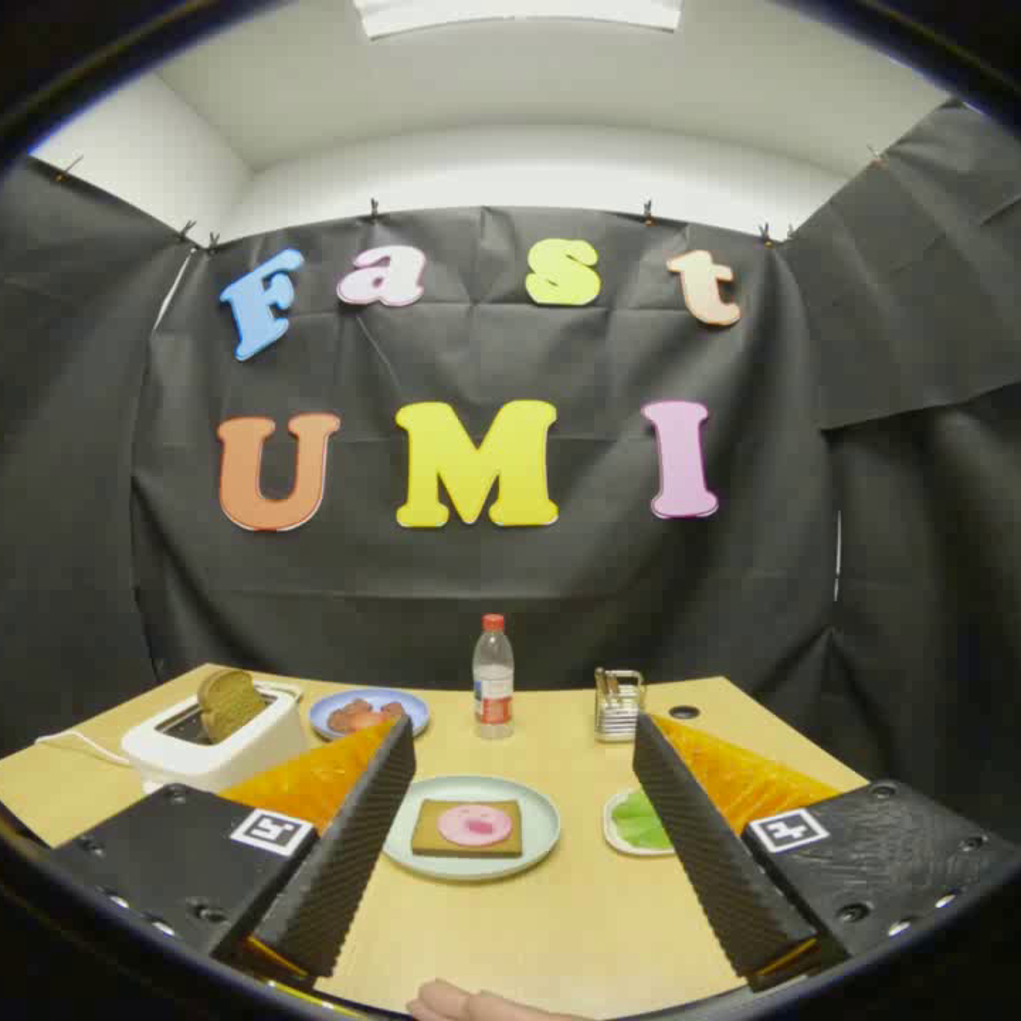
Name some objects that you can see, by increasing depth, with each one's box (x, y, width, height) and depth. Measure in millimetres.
1. brown bread slice: [411, 800, 112, 58]; 335 mm
2. pink ham slice: [438, 804, 74, 43]; 366 mm
3. green lettuce leaf: [611, 790, 61, 61]; 390 mm
4. white plate: [383, 776, 179, 106]; 394 mm
5. clear plastic bottle: [472, 614, 43, 125]; 634 mm
6. colorful foam letter: [217, 413, 123, 119]; 910 mm
7. colorful foam letter: [220, 248, 83, 112]; 918 mm
8. colorful foam letter: [336, 245, 91, 63]; 972 mm
9. colorful foam letter: [396, 400, 161, 128]; 1001 mm
10. colorful foam letter: [642, 401, 77, 118]; 1009 mm
11. colorful foam letter: [525, 238, 76, 68]; 1013 mm
12. colorful foam letter: [666, 250, 74, 76]; 1020 mm
13. black cloth: [135, 208, 697, 505]; 1028 mm

